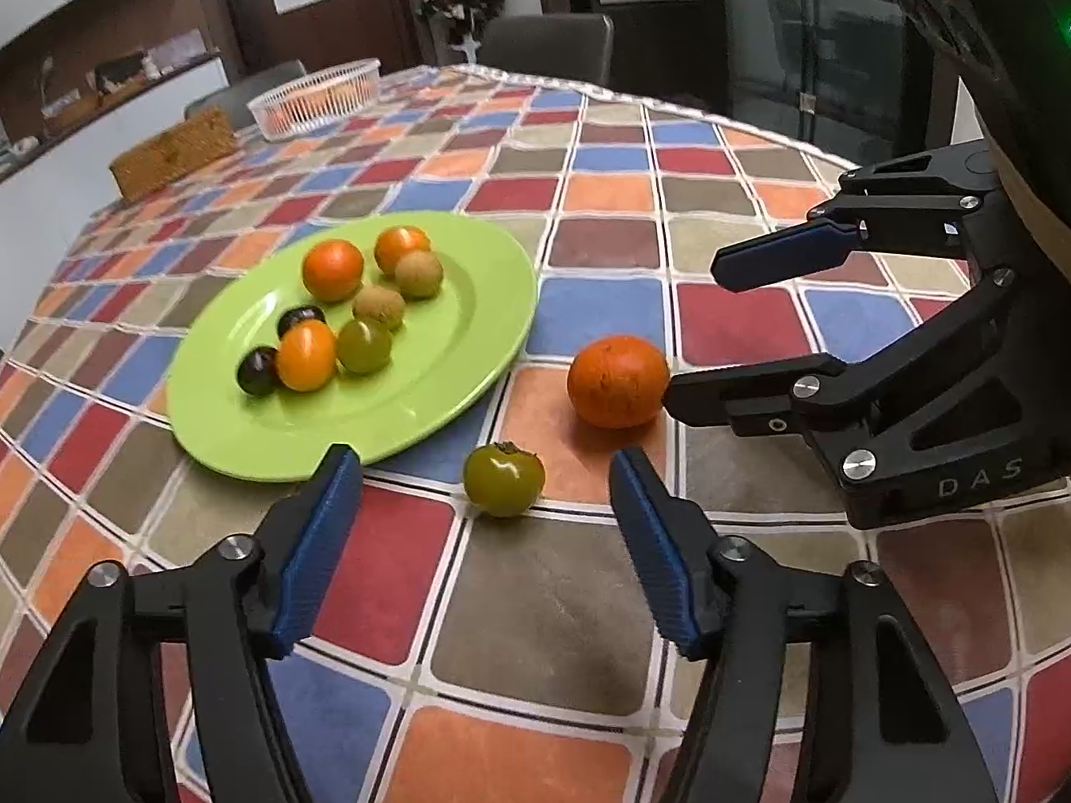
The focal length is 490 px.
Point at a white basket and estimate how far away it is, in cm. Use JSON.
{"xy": [324, 96], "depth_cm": 74.8}
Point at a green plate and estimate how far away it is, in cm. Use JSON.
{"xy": [457, 339], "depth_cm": 24.3}
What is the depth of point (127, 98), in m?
1.326
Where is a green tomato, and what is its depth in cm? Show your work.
Pixel: (505, 478)
Edge pixels: (465, 460), (537, 497)
Apparent span = √((537 − 465)² + (497 − 460)²) = 81 px
Actual span ≈ 2.8 cm
Depth = focal length × actual span / apparent span = 490 × 2.8 / 81 = 16.9 cm
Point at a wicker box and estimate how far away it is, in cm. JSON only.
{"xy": [202, 139], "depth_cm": 75.3}
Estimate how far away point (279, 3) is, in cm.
177.2
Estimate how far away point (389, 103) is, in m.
0.793
